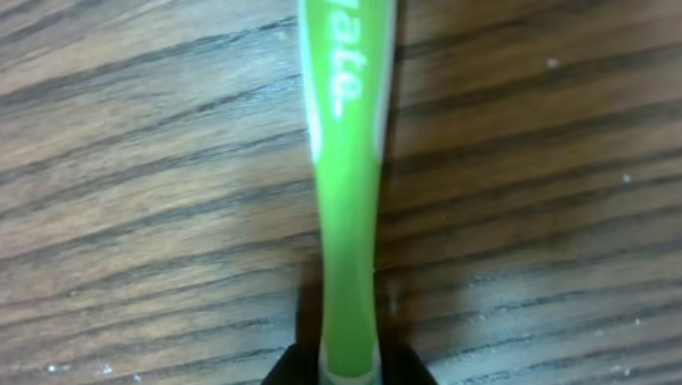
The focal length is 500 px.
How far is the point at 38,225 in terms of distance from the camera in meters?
0.093

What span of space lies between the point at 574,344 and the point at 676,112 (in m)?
0.044

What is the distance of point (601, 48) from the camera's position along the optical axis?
0.072 m

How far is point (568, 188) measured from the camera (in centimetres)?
8.0

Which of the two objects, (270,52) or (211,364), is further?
(211,364)

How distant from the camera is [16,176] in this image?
0.294 ft

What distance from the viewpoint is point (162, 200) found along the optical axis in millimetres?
88

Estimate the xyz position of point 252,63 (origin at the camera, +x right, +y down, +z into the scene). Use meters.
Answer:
(-0.014, -0.020, 0.078)

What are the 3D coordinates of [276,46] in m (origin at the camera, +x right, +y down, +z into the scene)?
(-0.010, -0.023, 0.077)

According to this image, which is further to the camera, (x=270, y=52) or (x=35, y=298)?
(x=35, y=298)

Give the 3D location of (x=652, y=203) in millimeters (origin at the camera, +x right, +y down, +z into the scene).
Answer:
(51, 2, 79)

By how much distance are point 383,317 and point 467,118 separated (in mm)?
40

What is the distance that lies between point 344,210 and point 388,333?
0.097ft

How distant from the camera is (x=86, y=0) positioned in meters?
0.077

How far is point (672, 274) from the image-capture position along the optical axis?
8.3 cm

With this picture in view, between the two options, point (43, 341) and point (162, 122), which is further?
point (43, 341)

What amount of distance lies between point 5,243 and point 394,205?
0.246 ft

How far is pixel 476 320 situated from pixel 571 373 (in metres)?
0.022

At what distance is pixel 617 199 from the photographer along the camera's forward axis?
8.0cm

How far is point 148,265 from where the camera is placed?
93 millimetres
